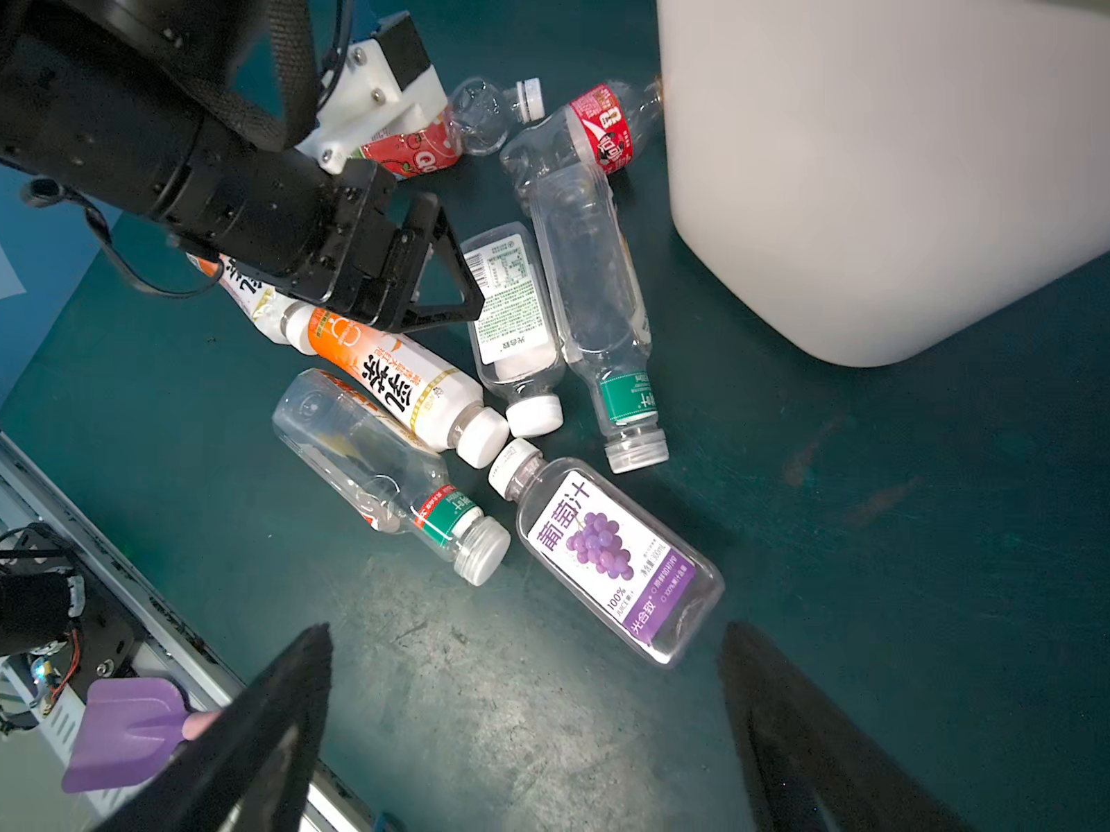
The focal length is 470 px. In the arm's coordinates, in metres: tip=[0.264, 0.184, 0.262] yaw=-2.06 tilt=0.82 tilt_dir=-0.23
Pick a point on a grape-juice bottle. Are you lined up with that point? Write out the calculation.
Grape-juice bottle: pixel (622, 561)
Where the gripper would land, going straight down: (606, 579)
Error right in the image ≈ 0.011 m
Error up in the image ≈ 0.009 m
Image right, in the arm's axes = (cos(yaw), sin(yaw)) = (cos(-2.06), sin(-2.06)) = (-0.470, -0.883)
Image up, in the arm's axes = (-sin(yaw), cos(yaw)) = (0.883, -0.470)
Move = error right * image right + error up * image up = 0.011 * (-0.470, -0.883) + 0.009 * (0.883, -0.470) = (0.003, -0.014) m
Target = tip + move = (0.264, 0.184) + (0.003, -0.014) = (0.267, 0.170) m
Length of the move = sqrt(0.003^2 + (-0.014)^2) = 0.014 m
Lined up (within 0.02 m)? 0.014 < 0.02, so yes
